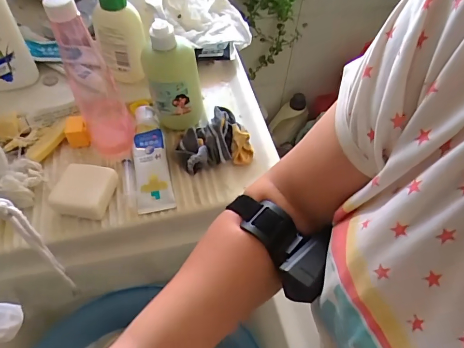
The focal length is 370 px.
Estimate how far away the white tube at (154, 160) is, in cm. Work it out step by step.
Edges: (139, 106), (157, 212)
Physical span ≈ 14.6 cm
Apparent span = √((157 - 139)² + (212 - 106)²) = 108 px
Distance from the camera = focal length × physical span / apparent span = 370 × 14.6 / 108 = 50.0 cm
